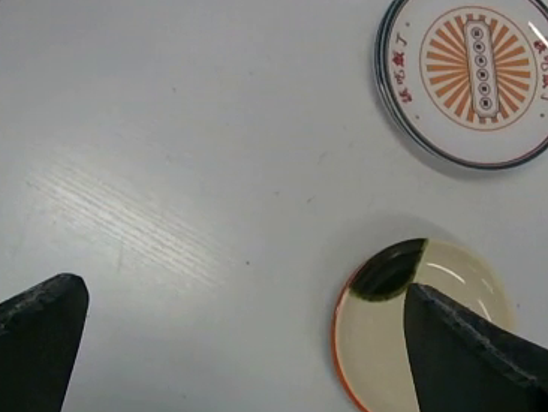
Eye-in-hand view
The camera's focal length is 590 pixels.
point (494, 229) z-depth (centimeters) = 51.1
Distance (point (481, 104), point (355, 231)) (centimeters) = 15.8
range to point (355, 231) (centimeters) = 48.6
point (343, 27) depth value (centimeters) = 51.1
viewer distance to point (351, 216) (centimeters) = 48.7
measured distance point (351, 216) to point (430, 336) (centimeters) = 36.4
point (343, 27) to point (494, 229) straight line (centimeters) = 21.8
point (442, 185) range from camera (centimeters) = 50.8
